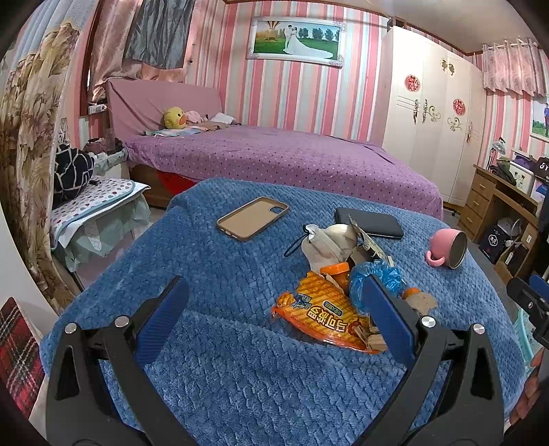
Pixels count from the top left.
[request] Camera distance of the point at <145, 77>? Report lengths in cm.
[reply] 129.4 centimetres
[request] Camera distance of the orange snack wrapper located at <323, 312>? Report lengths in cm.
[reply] 22.0 centimetres
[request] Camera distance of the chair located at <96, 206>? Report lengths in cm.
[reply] 45.0 centimetres
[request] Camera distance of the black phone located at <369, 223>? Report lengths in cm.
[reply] 41.6 centimetres
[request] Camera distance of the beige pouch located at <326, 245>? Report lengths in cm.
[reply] 29.4 centimetres
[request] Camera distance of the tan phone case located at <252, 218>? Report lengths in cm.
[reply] 40.4 centimetres
